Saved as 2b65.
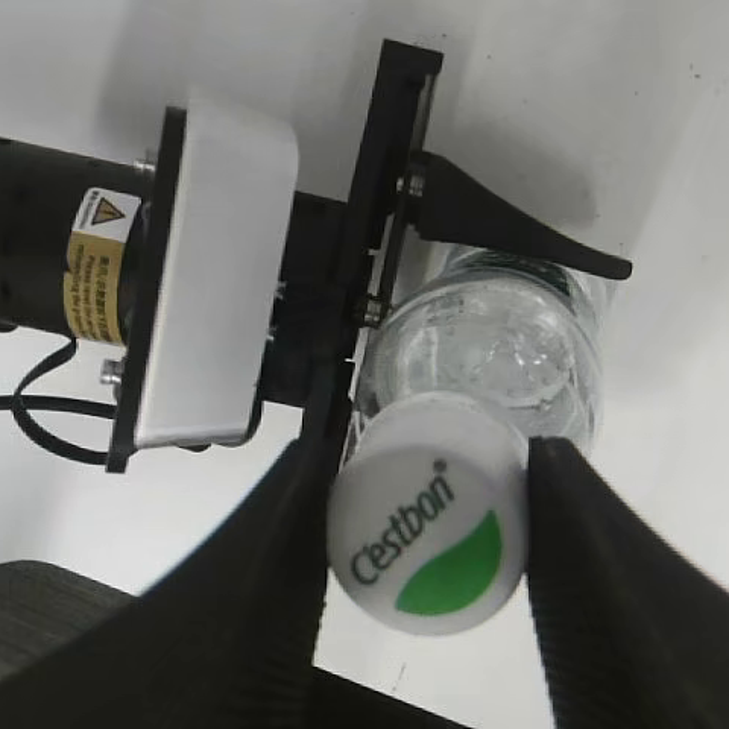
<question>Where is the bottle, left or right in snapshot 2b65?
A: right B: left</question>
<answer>A: right</answer>
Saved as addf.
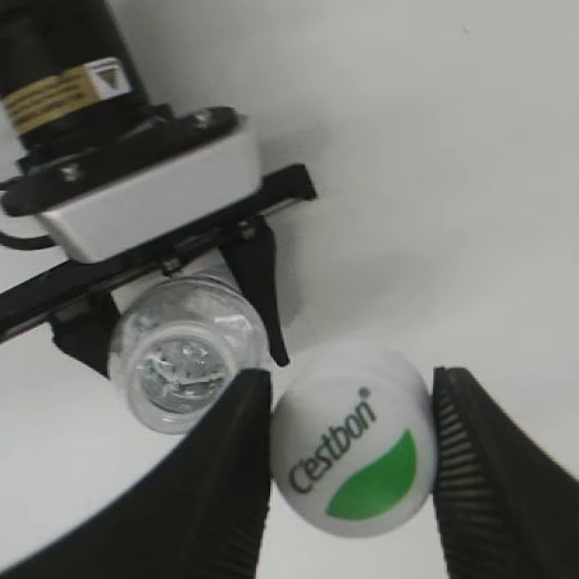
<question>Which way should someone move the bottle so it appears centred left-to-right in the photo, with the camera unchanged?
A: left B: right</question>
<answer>B: right</answer>
